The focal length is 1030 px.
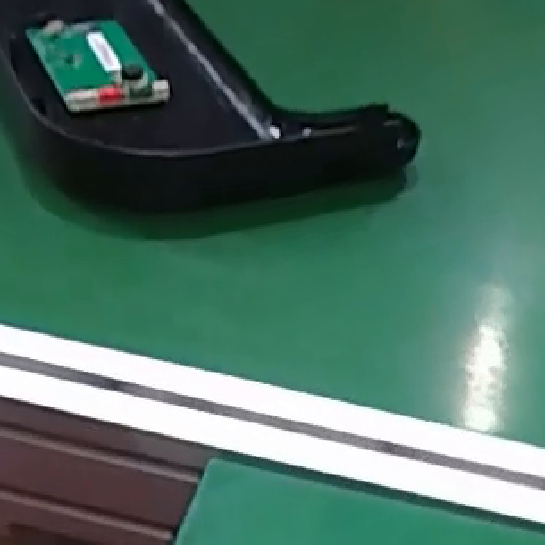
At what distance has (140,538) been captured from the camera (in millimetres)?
465

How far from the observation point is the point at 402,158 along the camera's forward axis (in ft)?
1.843

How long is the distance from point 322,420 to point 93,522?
0.117 meters

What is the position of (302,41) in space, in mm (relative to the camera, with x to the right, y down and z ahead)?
(31, -237, 1051)

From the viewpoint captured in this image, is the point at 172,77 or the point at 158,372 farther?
the point at 172,77

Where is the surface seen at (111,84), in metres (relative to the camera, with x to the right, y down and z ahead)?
(-0.099, -0.116, 0.640)

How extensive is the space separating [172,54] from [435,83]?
515 millimetres

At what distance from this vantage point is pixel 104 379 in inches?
17.46

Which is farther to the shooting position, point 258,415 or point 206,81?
point 206,81

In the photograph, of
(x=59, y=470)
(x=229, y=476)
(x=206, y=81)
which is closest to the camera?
(x=229, y=476)

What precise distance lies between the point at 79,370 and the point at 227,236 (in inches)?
4.48

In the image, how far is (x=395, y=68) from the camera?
110.0 centimetres

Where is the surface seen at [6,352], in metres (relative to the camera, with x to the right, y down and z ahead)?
(-0.114, 0.034, 0.454)

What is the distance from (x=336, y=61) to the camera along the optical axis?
108.7cm

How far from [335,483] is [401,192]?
0.206 meters

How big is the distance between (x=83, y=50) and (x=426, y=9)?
441 mm

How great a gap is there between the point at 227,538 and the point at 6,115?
350mm

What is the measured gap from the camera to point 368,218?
54.0 cm

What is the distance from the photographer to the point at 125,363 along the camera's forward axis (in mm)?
452

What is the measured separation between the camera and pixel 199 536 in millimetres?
386

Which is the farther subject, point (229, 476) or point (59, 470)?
point (59, 470)

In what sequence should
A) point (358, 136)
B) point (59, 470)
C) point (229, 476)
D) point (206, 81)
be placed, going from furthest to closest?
point (206, 81)
point (358, 136)
point (59, 470)
point (229, 476)

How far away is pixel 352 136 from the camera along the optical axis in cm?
53.6
